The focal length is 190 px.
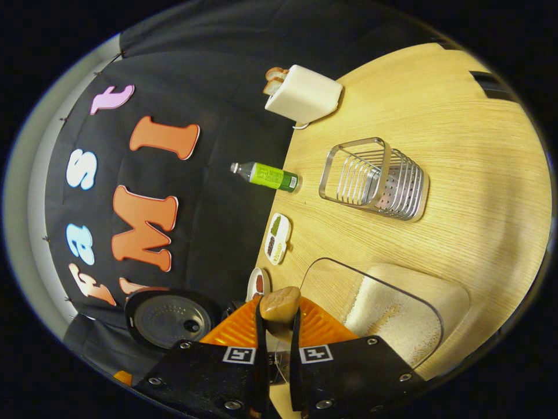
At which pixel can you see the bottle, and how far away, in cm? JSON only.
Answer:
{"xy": [267, 176], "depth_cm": 48.8}

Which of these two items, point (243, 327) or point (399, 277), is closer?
point (243, 327)

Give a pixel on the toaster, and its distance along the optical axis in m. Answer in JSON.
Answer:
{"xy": [304, 95], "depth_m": 0.356}

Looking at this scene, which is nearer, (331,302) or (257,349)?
(257,349)

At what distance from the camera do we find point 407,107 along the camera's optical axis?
0.664 ft

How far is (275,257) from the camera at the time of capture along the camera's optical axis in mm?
553

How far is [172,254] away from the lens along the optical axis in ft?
2.247

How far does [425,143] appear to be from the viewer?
18.1cm

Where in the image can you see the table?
[460, 116]

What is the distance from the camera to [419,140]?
0.189 meters

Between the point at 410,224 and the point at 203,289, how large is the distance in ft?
2.877

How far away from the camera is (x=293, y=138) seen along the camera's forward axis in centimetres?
70.2

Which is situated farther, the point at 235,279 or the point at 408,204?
the point at 235,279

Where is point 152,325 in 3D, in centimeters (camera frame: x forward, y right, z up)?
(26.1, -27.9, -28.9)

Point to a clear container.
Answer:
(384, 308)

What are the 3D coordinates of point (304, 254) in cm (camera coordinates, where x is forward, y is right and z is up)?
(43.4, 6.3, -12.1)

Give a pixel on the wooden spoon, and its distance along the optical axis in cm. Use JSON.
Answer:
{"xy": [279, 305], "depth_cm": 10.2}

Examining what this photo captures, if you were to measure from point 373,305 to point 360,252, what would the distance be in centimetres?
10.2

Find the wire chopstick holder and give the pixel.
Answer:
(375,177)

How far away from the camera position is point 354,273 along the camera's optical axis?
0.857ft

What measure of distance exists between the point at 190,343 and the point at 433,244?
9.58 inches

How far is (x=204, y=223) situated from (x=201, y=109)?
0.541 m

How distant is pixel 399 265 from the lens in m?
0.197
